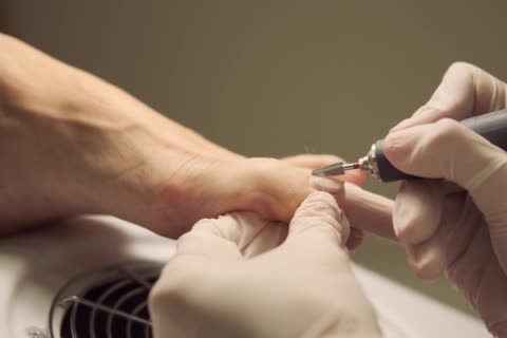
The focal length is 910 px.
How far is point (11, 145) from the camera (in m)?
0.472
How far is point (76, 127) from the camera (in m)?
0.483
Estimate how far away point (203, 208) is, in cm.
46.1
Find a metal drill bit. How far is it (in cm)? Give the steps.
Pixel: (335, 169)
Edges: (313, 174), (359, 165)
Size in pixels = sqrt((359 - 313)^2 + (174 - 165)^2) = 47 px
Actual size ≈ 2.3 cm
Depth = focal length * actual size / size in pixels = 910 * 2.3 / 47 = 44.5 cm
